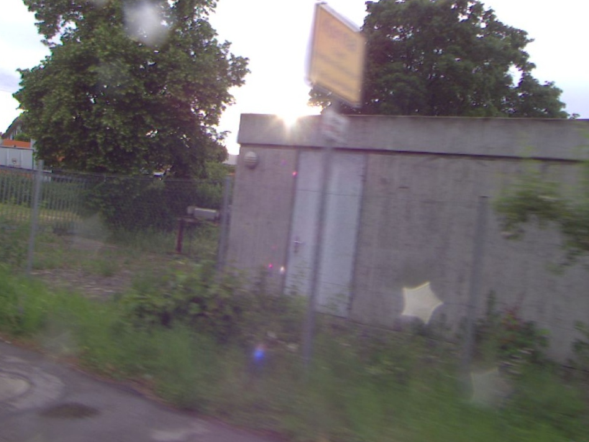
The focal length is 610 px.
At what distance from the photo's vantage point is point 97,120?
19.2 m

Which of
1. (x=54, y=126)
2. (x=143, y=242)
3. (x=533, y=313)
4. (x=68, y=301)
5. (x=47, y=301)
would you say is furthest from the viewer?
(x=54, y=126)

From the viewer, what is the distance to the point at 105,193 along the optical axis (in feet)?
66.8

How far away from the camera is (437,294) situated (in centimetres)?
897

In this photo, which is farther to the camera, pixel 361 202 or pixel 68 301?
pixel 361 202

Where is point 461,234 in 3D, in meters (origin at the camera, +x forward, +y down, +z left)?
(8.86, 0.19, -2.38)

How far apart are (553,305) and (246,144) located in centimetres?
550

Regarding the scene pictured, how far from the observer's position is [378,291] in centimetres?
942

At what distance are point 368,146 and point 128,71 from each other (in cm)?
1213

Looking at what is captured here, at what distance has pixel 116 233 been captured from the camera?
20.6 metres

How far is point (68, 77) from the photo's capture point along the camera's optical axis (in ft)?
64.2

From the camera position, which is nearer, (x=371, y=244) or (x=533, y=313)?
(x=533, y=313)

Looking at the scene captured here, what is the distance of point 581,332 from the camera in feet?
26.4

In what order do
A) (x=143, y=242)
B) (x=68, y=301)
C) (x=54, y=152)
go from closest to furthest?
(x=68, y=301) → (x=143, y=242) → (x=54, y=152)

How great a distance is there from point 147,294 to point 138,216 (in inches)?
607

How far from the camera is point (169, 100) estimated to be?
1994 centimetres

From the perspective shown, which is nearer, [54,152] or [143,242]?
[143,242]

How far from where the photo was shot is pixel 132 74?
19.9 meters

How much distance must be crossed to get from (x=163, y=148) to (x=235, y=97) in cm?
314

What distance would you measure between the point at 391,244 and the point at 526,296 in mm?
2024

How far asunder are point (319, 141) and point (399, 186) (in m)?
1.55

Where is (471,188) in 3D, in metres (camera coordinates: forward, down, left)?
(8.81, -0.45, -2.50)

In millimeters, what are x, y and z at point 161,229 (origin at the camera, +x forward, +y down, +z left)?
(22728, 311, 5000)
